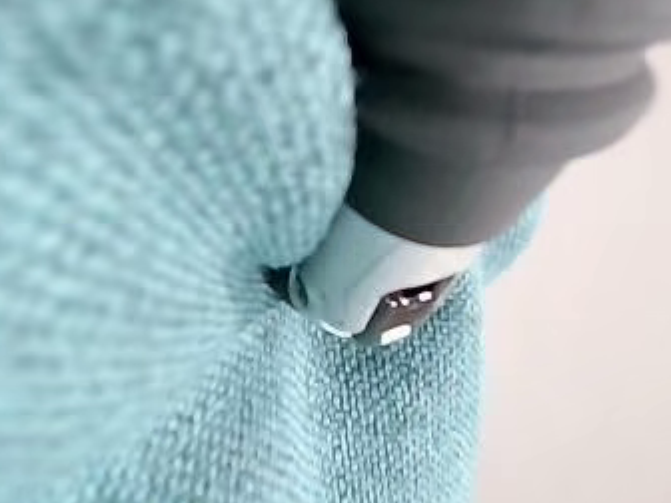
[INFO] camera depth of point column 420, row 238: 7.9 cm
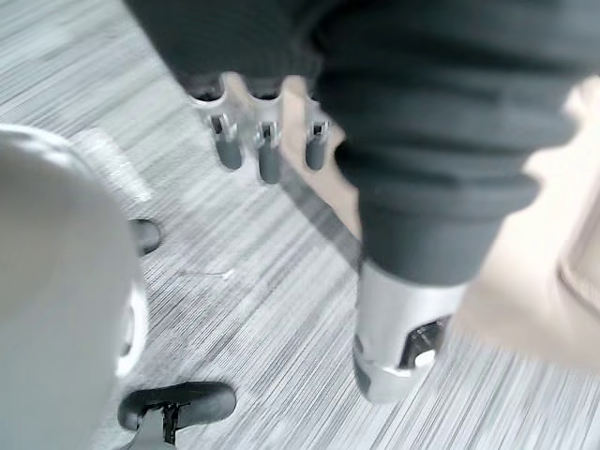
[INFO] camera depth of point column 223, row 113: 14.0 cm
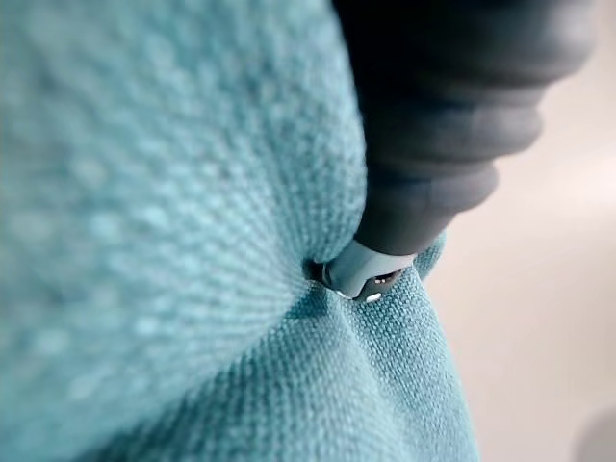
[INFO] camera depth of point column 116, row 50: 3.8 cm
